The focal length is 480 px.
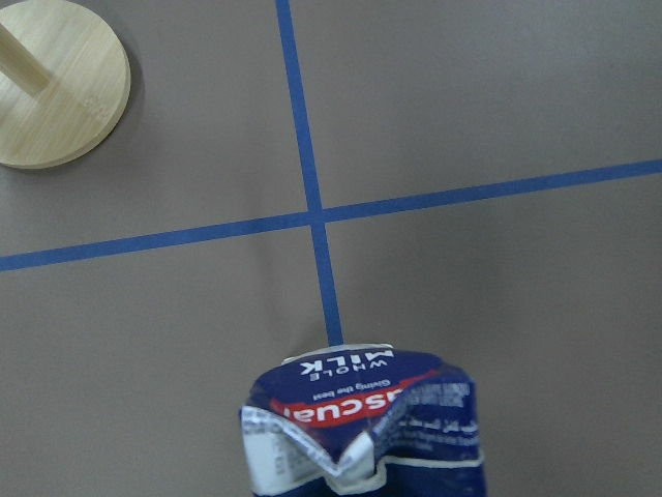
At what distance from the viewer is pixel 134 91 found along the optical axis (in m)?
0.343

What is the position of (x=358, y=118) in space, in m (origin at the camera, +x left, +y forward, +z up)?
(-0.019, 0.343, 0.094)

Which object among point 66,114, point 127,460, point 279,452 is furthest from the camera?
point 66,114

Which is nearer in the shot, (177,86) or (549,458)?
(549,458)

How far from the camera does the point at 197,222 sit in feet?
1.076

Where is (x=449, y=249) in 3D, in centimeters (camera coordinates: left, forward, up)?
(-8.0, 32.8, 0.2)

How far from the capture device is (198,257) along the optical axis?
0.324 metres

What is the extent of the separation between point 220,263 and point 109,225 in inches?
3.18

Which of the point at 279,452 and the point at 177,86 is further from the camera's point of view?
the point at 177,86

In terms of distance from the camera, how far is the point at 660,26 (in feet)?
1.180

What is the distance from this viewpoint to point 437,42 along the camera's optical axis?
13.93 inches

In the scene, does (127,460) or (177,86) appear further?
(177,86)

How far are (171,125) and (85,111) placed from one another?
0.056 meters

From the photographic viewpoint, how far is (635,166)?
1.116ft

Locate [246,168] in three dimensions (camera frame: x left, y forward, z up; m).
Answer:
(0.059, 0.335, 0.058)

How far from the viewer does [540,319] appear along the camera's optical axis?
32.2 centimetres

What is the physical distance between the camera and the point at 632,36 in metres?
0.357

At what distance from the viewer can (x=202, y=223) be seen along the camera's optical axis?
328mm

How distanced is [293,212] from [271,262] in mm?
37

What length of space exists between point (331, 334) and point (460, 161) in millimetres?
151

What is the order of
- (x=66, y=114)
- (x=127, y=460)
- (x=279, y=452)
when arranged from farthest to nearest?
1. (x=66, y=114)
2. (x=127, y=460)
3. (x=279, y=452)

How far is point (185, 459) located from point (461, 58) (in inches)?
13.15
